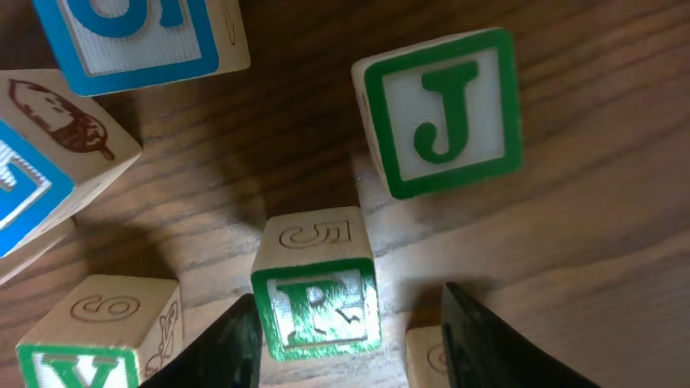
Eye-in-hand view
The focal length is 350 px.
1. In this wrist-cam shot, is the block at x=437, y=86 right of the fingers? True or false?
True.
2. wrist view, how much up or down to line the jaws with the block at x=437, y=86? Roughly is fine. Say it as you would aloud.
Six centimetres up.
